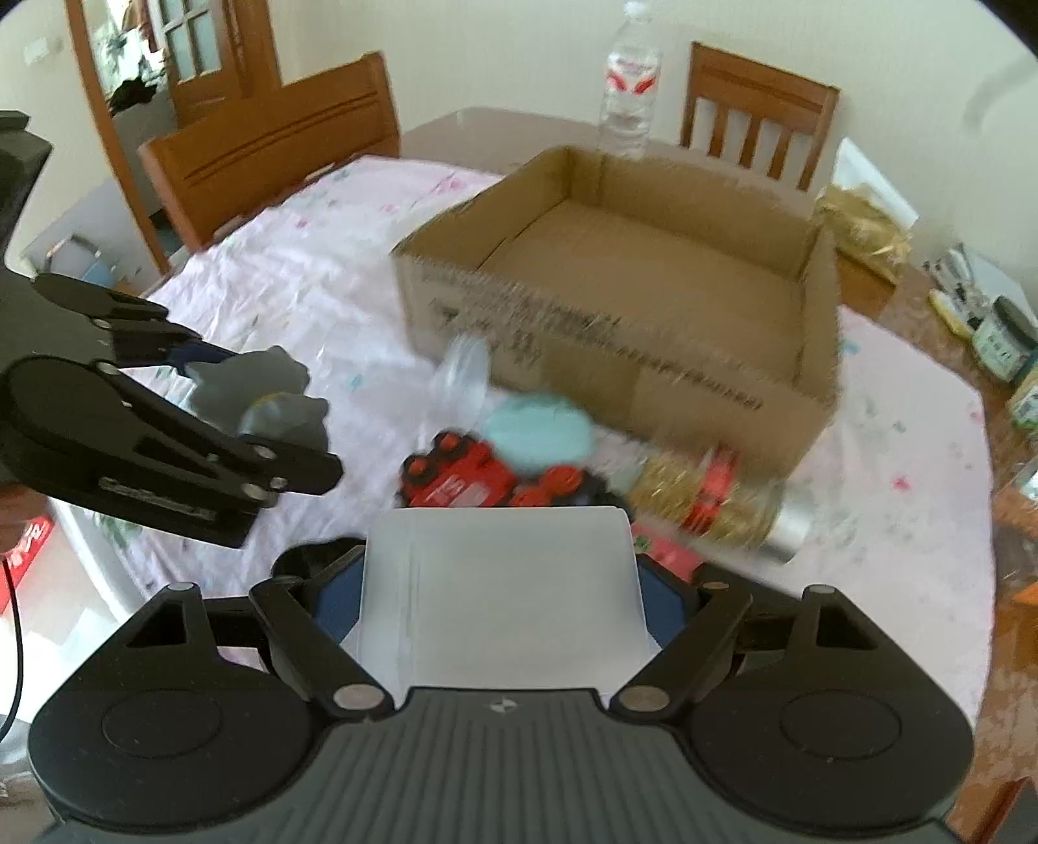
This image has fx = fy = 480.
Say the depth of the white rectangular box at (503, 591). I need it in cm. 12.4 cm
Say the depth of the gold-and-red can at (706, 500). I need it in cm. 20.5 cm
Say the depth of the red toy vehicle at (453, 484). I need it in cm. 22.2 cm
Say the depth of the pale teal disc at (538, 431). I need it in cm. 24.8 cm
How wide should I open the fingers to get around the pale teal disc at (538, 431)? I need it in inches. 2.4 in
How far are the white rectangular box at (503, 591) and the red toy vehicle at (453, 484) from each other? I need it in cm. 10.3 cm
